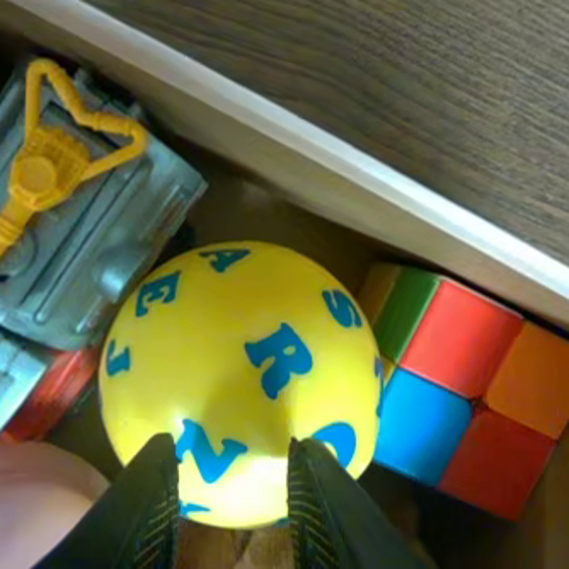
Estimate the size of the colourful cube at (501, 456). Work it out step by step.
Physical span ≈ 2.3 cm
Edges: (477, 505), (517, 424)
Apparent span = √((517 − 477)² + (505 − 424)²) = 90 px
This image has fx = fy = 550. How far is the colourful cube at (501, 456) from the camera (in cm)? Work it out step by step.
Distance from the camera = focal length × physical span ÷ apparent span = 550 × 2.3 ÷ 90 = 14.1 cm
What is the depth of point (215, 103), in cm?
8.6
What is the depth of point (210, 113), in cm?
9.4
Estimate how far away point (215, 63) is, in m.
0.18
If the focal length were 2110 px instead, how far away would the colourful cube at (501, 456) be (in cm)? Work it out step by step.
Distance from the camera = focal length × physical span ÷ apparent span = 2110 × 2.3 ÷ 90 = 53.9 cm
